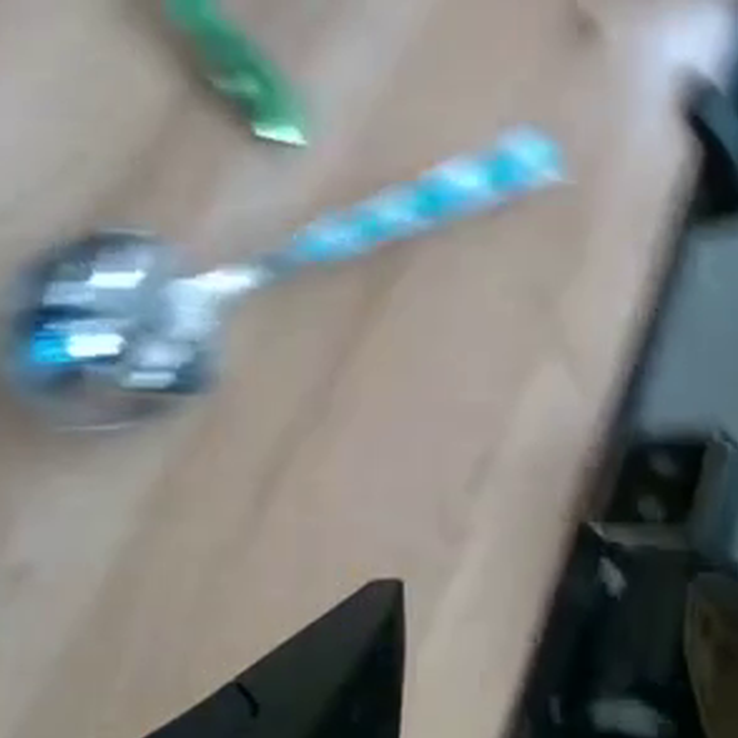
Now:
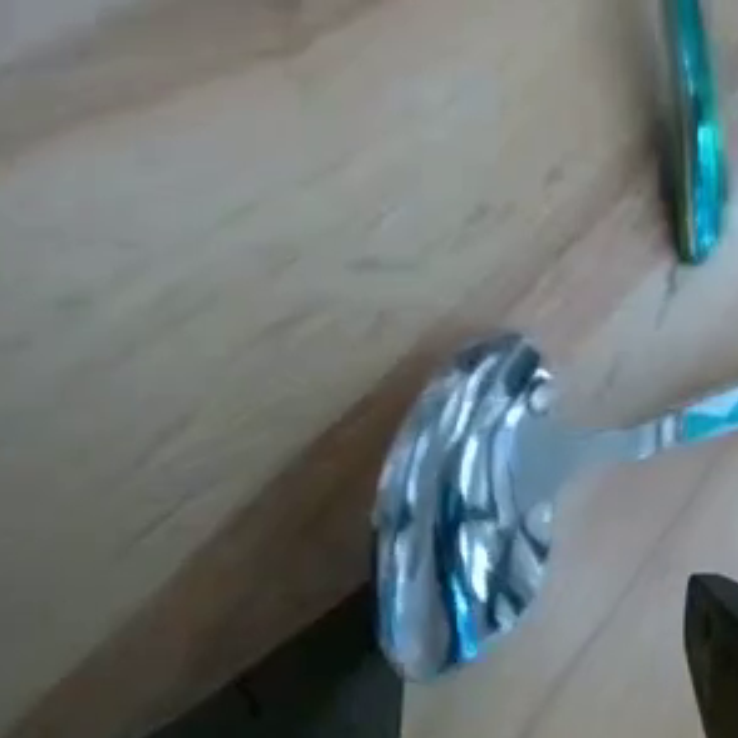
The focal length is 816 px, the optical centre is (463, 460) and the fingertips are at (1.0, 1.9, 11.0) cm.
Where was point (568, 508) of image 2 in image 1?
[224, 340]
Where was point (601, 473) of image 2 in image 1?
[241, 307]
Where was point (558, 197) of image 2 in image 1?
[125, 132]
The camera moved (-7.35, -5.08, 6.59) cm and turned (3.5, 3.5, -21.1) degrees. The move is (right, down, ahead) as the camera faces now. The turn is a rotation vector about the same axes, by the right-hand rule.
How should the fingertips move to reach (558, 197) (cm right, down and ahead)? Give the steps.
Match in image 1: (125, 132)
Lens distortion: small
With the camera's turn undone = (125, 132) rotated by (-3.5, -3.5, 21.1) degrees = (209, 74)
Parallax in x = 209 - 558 = -349 px
Pixels from centre = 209 - 463 = -254 px
Depth = (focal length · move right - pixels from centre · move ahead) / parallax = (816 · (-7.35) - (-254) · 6.59) / (-349) = (-5997.6 - (-1673.86)) / (-349) = -4323.74 / (-349) = 12.4 cm
Right of the camera = (x - centre x) · depth / focal length = (558 - 463) · 12.4 / 816 = 1.4 cm
Down from the camera = (y - centre y) · depth / focal length = (197 - 460) · 12.4 / 816 = -4.0 cm
From the fingertips = (right, down, depth) - fingertips = (1.4, -4.0, 12.4) - (1.0, 1.9, 11.0) = (0.4, -5.9, 1.4) cm
Would closing now pinch that exact spot? no
